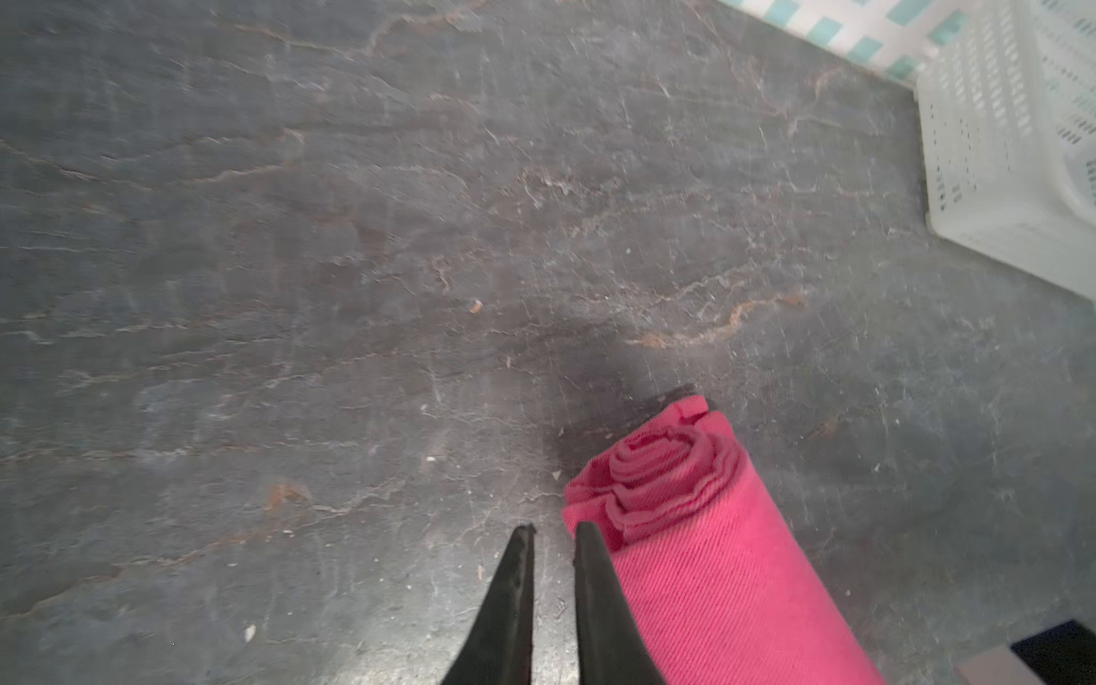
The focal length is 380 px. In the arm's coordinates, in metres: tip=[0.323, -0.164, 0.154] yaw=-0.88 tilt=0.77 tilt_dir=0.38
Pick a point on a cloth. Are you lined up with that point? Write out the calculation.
Cloth: pixel (736, 615)
Where the gripper would land if lowered straight down: (487, 485)
Offset right in the picture ~ 0.090 m
Offset up in the picture ~ -0.039 m
Picture right, in the arm's axes = (cos(yaw), sin(yaw)) = (cos(-0.88), sin(-0.88)) = (0.637, -0.771)
Picture up, in the arm's axes = (-sin(yaw), cos(yaw)) = (0.771, 0.637)
Move = offset right * picture right + offset up * picture up = 0.090 * (0.637, -0.771) + (-0.039) * (0.771, 0.637) = (0.027, -0.094) m
Target = tip + move = (0.323, -0.164) + (0.027, -0.094) = (0.350, -0.258) m
Length of the move = sqrt(0.027**2 + (-0.094)**2) = 0.098 m
Lined up (within 0.02 m)? 0.098 >= 0.02, so no
